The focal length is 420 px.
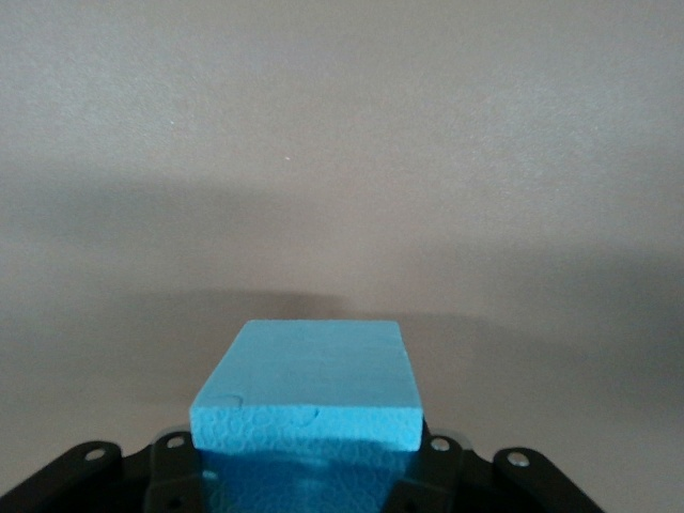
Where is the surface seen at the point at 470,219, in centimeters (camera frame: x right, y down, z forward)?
(6.4, -2.1, 21.2)

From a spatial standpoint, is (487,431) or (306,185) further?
(487,431)

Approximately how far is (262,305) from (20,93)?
0.527 ft

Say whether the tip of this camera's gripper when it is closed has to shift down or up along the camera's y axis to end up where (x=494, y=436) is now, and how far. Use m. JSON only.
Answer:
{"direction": "down", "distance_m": 0.038}

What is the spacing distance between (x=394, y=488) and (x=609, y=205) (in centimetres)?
19.0

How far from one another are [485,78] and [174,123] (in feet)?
0.51

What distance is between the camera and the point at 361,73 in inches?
7.88

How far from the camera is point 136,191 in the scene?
21.4 cm

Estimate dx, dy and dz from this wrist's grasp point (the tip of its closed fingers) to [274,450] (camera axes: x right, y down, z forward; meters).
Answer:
(-0.008, -0.012, -0.056)

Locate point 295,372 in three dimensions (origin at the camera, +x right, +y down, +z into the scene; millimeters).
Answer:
(-15, 33, 122)

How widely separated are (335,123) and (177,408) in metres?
0.18

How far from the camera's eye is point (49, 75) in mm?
204

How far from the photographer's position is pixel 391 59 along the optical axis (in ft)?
0.65

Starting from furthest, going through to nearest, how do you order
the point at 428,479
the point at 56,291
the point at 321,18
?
the point at 56,291, the point at 321,18, the point at 428,479

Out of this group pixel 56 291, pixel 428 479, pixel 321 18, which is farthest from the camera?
pixel 56 291

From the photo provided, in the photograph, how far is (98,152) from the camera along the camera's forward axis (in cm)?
21.0

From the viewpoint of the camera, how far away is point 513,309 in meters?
0.22

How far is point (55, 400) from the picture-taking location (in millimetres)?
237

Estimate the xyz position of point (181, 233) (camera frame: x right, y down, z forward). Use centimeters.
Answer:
(-8.6, -1.4, 21.7)

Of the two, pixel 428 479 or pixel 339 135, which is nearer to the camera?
pixel 428 479

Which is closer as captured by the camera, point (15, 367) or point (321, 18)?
point (321, 18)

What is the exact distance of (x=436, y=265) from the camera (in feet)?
0.71

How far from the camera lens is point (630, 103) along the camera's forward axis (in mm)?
200

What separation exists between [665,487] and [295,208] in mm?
265

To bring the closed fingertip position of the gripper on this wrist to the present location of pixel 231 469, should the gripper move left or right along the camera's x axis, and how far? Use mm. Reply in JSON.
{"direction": "left", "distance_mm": 20}

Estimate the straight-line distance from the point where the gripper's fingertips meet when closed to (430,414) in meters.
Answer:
0.09

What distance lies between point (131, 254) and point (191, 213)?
0.133 feet
